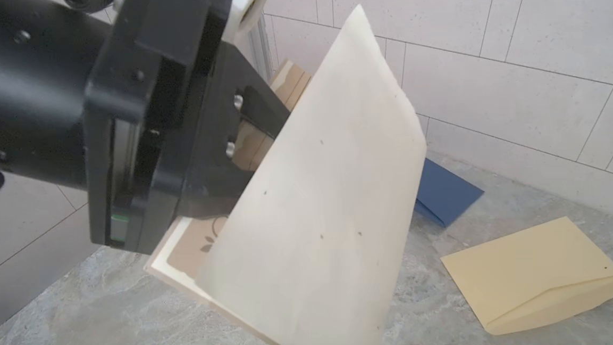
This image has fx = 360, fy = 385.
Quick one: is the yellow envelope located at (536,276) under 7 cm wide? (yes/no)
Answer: No.
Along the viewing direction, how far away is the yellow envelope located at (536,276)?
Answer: 50.8 cm.
